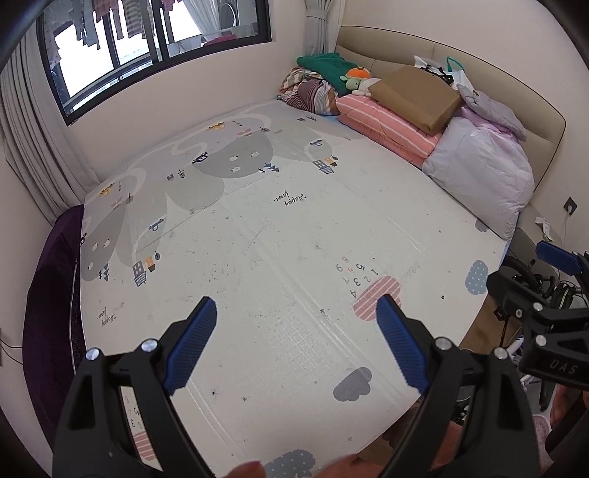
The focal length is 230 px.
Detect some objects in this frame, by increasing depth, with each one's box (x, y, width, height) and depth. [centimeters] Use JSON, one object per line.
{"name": "brown cardboard box", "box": [368, 66, 94, 69], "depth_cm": 74.1}
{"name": "pink striped folded bedding", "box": [336, 94, 106, 74], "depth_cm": 96.8}
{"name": "plush toy", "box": [352, 78, 28, 20], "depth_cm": 100.4}
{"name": "plush toy", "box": [341, 67, 29, 23], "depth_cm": 103.6}
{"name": "green cloth", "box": [297, 53, 60, 43], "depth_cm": 110.7}

